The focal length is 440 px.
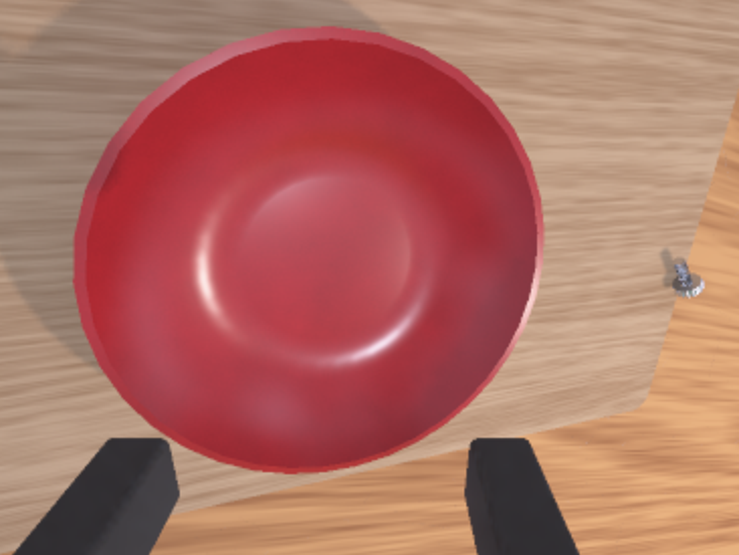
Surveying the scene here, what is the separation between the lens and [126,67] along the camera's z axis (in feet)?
0.468

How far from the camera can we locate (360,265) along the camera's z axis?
0.182 meters

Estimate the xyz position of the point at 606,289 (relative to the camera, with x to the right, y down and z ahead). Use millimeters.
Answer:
(127, 7, 229)

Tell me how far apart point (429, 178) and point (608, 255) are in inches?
4.50

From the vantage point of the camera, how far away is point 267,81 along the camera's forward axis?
0.134 meters

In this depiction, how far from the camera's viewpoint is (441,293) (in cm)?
19.3

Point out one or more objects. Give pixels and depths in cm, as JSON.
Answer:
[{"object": "bowl", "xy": [307, 251], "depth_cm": 17.4}, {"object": "bolt", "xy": [685, 279], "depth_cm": 23.0}]

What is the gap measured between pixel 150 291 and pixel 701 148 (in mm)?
256

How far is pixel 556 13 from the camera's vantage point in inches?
6.75

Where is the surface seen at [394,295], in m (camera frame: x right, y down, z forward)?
(0.012, 0.008, 0.191)

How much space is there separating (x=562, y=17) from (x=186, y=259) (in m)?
0.170

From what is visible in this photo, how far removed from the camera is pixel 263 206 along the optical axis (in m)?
0.164

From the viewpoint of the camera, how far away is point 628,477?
0.297 meters

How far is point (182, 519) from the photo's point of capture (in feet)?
0.681
